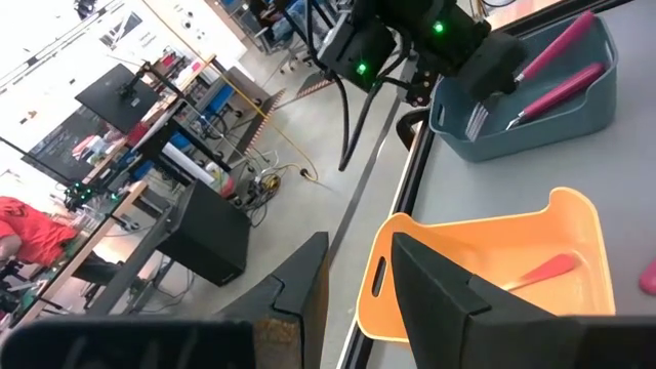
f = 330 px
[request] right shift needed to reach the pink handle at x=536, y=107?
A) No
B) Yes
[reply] B
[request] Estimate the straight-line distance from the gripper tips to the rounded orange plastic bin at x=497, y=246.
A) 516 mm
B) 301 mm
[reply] B
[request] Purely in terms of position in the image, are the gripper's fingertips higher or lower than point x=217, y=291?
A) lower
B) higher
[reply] B
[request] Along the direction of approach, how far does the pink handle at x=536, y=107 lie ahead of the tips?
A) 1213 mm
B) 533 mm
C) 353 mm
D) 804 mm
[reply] C
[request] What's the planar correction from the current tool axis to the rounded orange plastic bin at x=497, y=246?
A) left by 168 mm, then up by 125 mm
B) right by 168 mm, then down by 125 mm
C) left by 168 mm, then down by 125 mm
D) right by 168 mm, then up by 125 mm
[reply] B
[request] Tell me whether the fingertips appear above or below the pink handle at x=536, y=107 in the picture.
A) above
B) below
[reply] B
